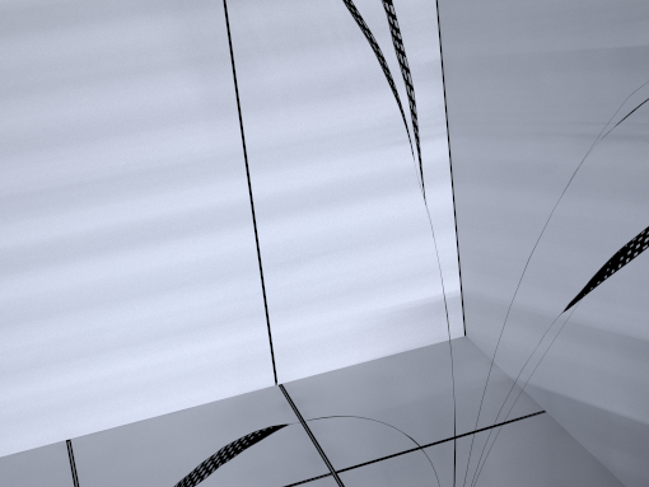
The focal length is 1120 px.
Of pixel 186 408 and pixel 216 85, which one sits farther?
pixel 186 408

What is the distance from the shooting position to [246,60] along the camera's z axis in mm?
3022

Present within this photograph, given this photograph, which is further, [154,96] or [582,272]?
[154,96]

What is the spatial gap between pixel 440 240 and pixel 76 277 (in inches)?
41.5

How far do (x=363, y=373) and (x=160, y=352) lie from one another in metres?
0.59

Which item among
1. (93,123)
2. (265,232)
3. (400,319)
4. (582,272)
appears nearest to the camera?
(582,272)

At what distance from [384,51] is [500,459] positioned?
1149 mm

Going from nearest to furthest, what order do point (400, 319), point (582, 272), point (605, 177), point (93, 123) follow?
point (605, 177), point (582, 272), point (93, 123), point (400, 319)

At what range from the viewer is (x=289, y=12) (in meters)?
3.01

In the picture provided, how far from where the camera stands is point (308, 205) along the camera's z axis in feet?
10.5

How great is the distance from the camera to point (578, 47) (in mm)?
2401

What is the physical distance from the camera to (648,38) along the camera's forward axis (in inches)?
83.7

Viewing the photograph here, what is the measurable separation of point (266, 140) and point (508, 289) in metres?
0.78

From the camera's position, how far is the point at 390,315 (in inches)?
134

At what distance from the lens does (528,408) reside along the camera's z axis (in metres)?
3.05

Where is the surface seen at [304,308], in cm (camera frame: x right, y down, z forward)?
(-5, 18, 331)

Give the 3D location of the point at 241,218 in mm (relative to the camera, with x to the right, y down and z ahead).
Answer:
(-231, -74, 3161)

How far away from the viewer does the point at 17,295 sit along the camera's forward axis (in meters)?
3.04

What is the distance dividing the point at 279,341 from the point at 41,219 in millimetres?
768

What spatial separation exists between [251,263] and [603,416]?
3.53ft

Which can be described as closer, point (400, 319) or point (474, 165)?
point (474, 165)

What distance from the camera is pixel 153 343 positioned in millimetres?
3200

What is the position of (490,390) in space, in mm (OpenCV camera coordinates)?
(465, 409, 3163)
